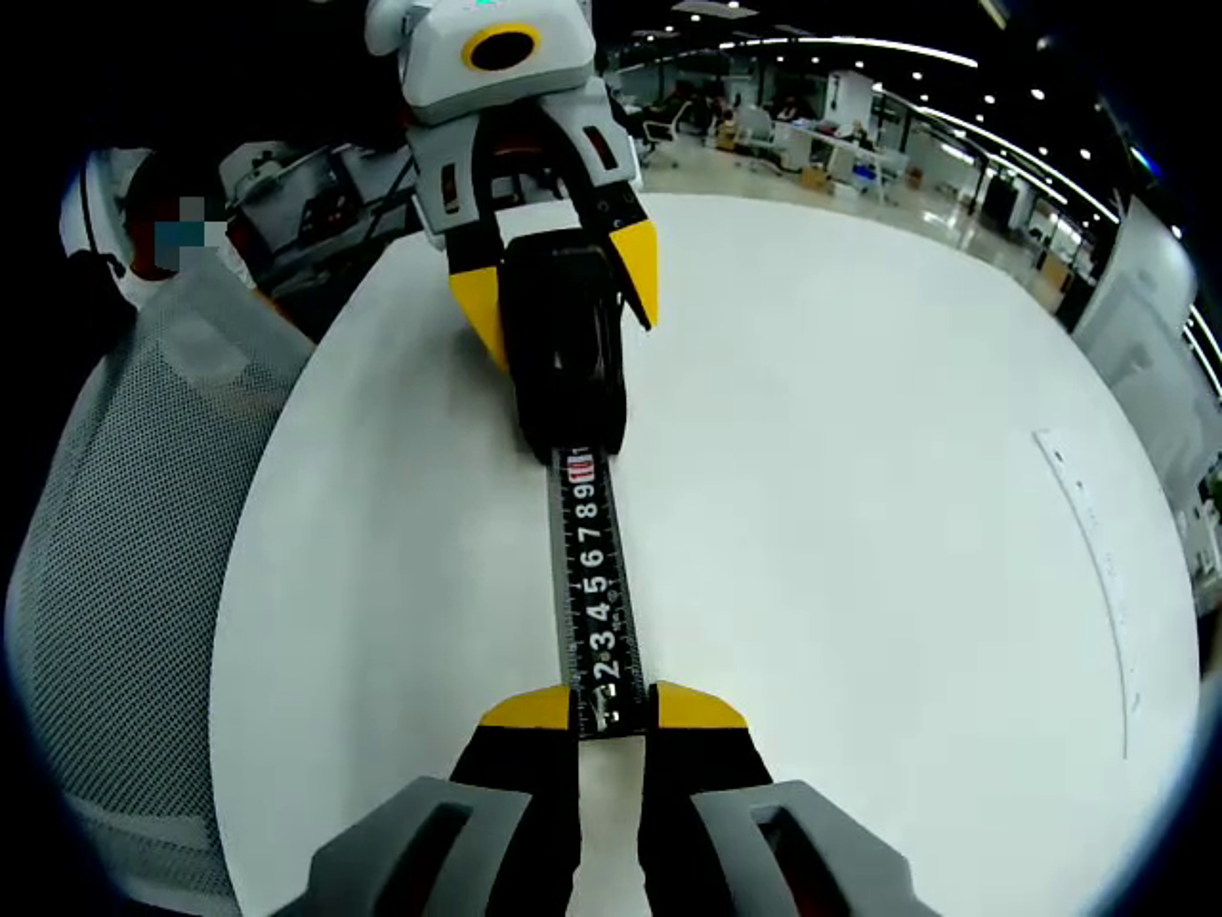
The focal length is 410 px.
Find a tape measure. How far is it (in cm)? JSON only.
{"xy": [587, 564], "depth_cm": 13.6}
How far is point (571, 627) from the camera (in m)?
0.125
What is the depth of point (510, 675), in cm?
12.7
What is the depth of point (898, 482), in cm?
16.2
